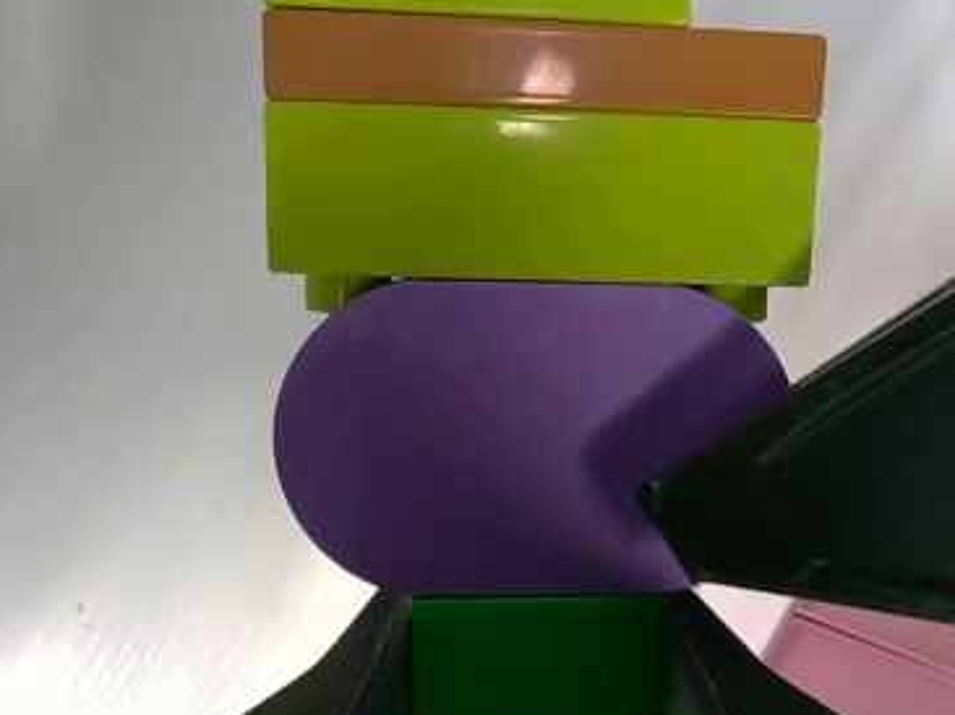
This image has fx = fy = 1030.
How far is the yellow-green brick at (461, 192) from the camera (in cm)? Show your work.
True size ≈ 6.2 cm
Edge pixels: (270, 186), (812, 204)
Apparent size = √((812 - 270)² + (204 - 186)²) = 542 px
Depth = focal length · true size / apparent size = 1030 · 6.2 / 542 = 11.8 cm
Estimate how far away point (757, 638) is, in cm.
33.5
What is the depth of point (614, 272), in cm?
11.7
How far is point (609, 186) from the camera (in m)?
0.116
